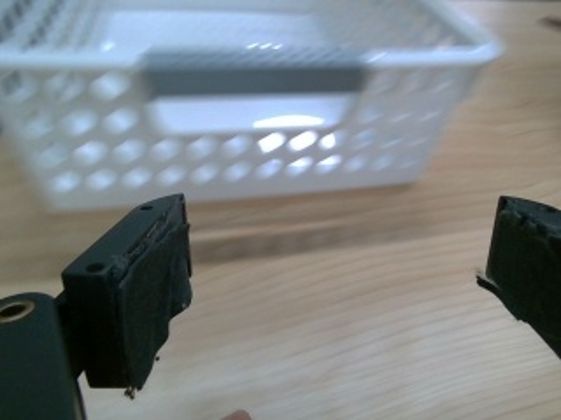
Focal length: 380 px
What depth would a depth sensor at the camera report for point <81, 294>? Roughly 6.4 cm
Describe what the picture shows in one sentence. A blurry white plastic basket with a grey handle sits on a light wood-grain surface, with two black gripper fingers in the foreground.
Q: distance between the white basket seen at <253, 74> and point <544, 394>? Roughly 16.0 cm
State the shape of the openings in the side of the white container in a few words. Small and rounded
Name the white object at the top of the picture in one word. Basket
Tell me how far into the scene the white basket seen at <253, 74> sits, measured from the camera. Roughly 13.3 cm
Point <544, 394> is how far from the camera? Roughly 13.7 cm
